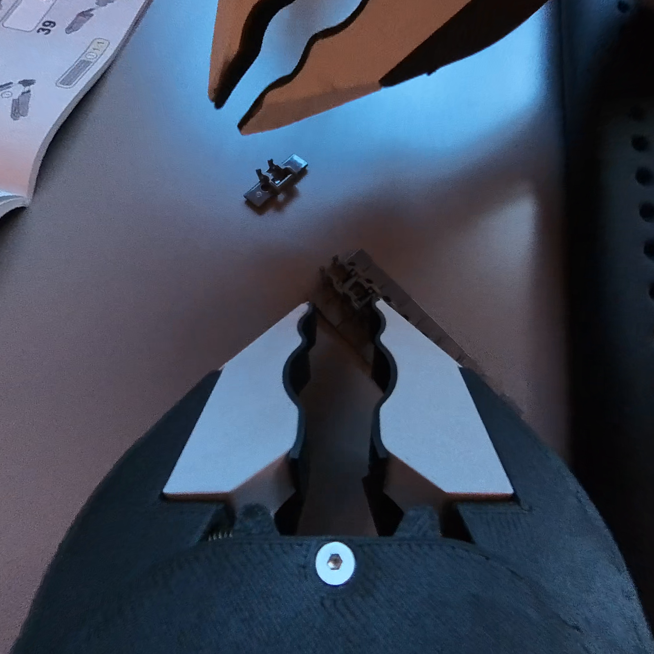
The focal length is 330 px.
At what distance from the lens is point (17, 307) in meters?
0.156

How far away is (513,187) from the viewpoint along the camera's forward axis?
0.183m

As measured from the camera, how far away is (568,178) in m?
0.181

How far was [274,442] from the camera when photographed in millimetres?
74

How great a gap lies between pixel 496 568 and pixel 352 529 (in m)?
0.094

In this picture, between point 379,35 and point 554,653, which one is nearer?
point 554,653

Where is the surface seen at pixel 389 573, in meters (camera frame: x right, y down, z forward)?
(0.009, 0.037, 0.047)

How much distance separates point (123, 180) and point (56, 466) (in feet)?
0.452

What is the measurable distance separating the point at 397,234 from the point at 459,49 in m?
0.078

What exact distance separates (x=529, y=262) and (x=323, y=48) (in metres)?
0.135

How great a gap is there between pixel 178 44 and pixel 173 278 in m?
0.157

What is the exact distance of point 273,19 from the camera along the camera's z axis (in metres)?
0.221

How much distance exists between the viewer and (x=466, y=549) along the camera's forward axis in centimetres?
4.9

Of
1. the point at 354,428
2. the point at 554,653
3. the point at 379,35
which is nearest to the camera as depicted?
the point at 554,653

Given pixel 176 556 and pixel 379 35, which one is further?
pixel 379 35

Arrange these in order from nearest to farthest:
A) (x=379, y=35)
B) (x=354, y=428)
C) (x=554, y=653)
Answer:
1. (x=554, y=653)
2. (x=379, y=35)
3. (x=354, y=428)

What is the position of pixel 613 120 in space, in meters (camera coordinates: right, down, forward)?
(0.154, -0.110, 0.171)

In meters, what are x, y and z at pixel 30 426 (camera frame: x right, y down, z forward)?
(-0.119, 0.041, 0.140)

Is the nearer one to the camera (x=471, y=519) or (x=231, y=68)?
(x=471, y=519)

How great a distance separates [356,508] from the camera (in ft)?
0.430

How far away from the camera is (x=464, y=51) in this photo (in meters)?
0.107

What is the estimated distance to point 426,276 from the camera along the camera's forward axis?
164 millimetres

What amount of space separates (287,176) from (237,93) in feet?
0.228
